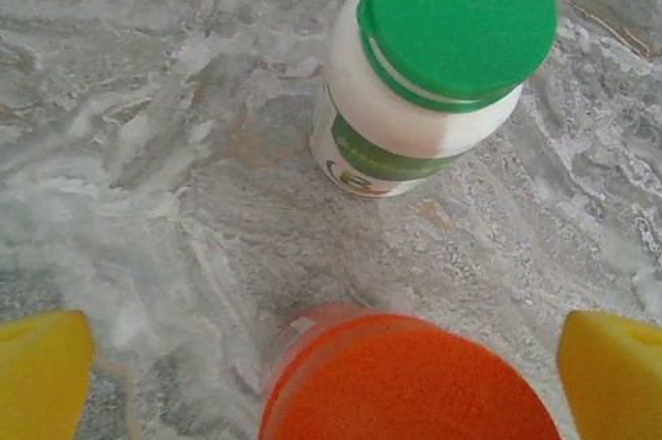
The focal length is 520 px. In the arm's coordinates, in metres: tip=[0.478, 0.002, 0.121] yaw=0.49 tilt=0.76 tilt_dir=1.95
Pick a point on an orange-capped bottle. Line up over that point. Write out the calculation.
Orange-capped bottle: pixel (410, 403)
Where the gripper would land: (324, 340)
Offset right in the image ≈ 0.013 m
Offset up in the image ≈ -0.009 m
Image right, in the arm's axes = (cos(yaw), sin(yaw)) = (cos(0.49), sin(0.49)) = (0.882, 0.471)
Image up, in the arm's axes = (-sin(yaw), cos(yaw)) = (-0.471, 0.882)
Move = offset right × image right + offset up × image up = 0.013 × (0.882, 0.471) + (-0.009) × (-0.471, 0.882) = (0.016, -0.002) m
New position = tip + move = (0.478, 0.002) + (0.016, -0.002) = (0.494, 0.000) m
Distance to move = √(0.016² + (-0.002)²) = 0.016 m
Lined up to begin with (within 0.02 m)? 0.016 < 0.02, so yes
